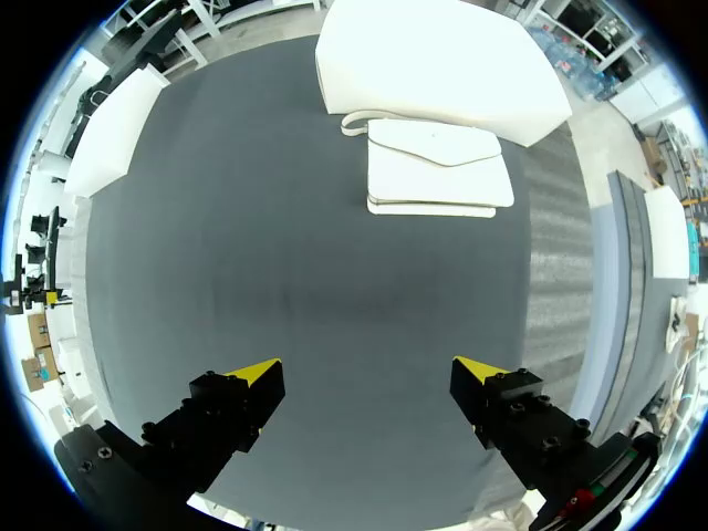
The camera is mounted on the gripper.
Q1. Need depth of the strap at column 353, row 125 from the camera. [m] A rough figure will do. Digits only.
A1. 0.32

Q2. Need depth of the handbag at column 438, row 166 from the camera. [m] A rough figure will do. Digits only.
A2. 0.26

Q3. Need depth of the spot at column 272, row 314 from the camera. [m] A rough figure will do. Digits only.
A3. 0.32

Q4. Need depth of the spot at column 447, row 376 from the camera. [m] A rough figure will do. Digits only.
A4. 0.32

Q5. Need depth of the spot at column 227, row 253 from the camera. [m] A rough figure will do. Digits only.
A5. 0.32

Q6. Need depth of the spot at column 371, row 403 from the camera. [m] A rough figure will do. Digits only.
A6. 0.32

